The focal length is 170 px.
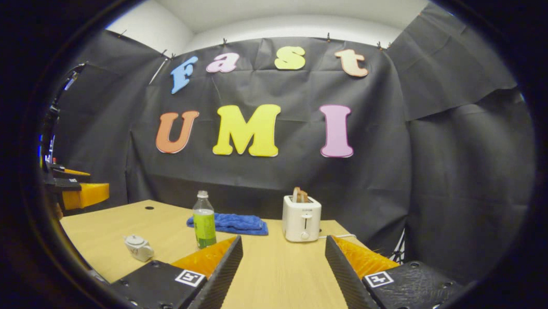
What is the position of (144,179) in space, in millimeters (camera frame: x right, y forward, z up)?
(-944, 925, -177)

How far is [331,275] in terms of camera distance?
289 mm

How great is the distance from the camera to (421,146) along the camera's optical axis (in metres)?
0.586

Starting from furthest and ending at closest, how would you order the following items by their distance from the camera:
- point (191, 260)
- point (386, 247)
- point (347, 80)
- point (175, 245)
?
point (347, 80) > point (386, 247) > point (175, 245) > point (191, 260)

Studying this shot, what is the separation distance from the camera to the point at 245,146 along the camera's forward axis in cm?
84.9

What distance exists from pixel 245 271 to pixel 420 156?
90.5cm

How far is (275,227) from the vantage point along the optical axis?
67.9 centimetres

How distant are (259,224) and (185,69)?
144.2 centimetres

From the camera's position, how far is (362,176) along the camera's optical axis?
73.8cm

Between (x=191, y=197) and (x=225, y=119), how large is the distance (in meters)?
0.536

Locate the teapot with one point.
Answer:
[137,247]

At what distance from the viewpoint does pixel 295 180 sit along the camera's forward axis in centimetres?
77.9

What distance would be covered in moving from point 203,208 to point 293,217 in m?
0.295

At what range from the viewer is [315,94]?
861 millimetres

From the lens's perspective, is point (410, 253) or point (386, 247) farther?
point (386, 247)

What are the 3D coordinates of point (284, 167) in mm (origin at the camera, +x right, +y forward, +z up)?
(52, 798, -69)

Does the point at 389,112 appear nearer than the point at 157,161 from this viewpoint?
Yes

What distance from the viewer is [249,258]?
393 mm
